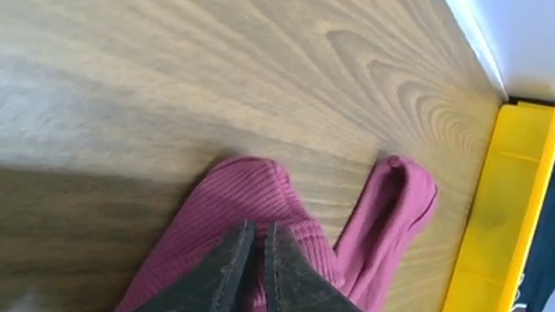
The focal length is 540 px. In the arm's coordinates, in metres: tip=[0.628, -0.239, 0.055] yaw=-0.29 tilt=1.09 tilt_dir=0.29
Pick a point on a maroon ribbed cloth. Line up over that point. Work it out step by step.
Maroon ribbed cloth: at (245, 188)
Where the gripper would land: (206, 218)
Error right in the image ~ 0.010 m
Error up in the image ~ 0.007 m
Image right, in the arm's axes = (cos(yaw), sin(yaw)) = (cos(-0.29), sin(-0.29)) = (0.958, -0.286)
Image up, in the arm's axes = (-sin(yaw), cos(yaw)) = (0.286, 0.958)
Move = error right * image right + error up * image up = 0.010 * (0.958, -0.286) + 0.007 * (0.286, 0.958) = (0.012, 0.004) m
Target = tip + move = (0.628, -0.239) + (0.012, 0.004) = (0.640, -0.235) m
Distance to move = sqrt(0.012**2 + 0.004**2) = 0.013 m
Lined up to begin with (within 0.02 m)? 0.013 < 0.02, so yes
